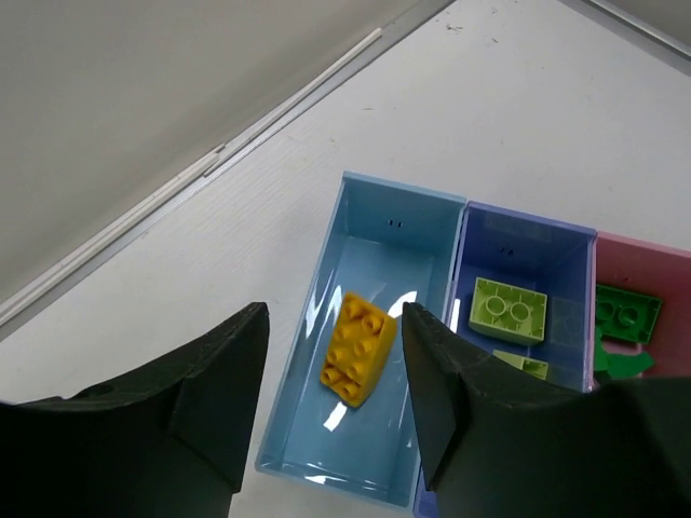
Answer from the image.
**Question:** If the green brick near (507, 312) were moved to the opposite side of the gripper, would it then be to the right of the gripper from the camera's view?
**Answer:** no

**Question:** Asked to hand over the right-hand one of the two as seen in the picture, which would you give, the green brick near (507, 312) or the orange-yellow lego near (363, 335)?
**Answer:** the green brick

